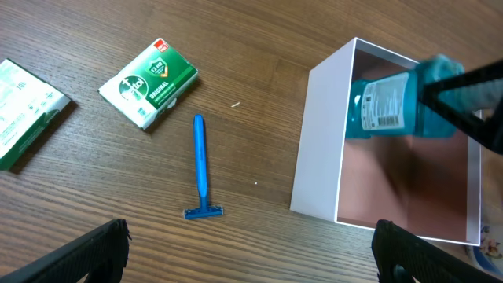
Query: If you stood where the camera is, facing the same way, which way, left or right, would you turn your head to look straight at the green box located at column 151, row 82?
Result: left
Query: To set a sponge in the opposite half of the image from the green box located at column 151, row 82, should the robot put it in the right or left half?
Result: right
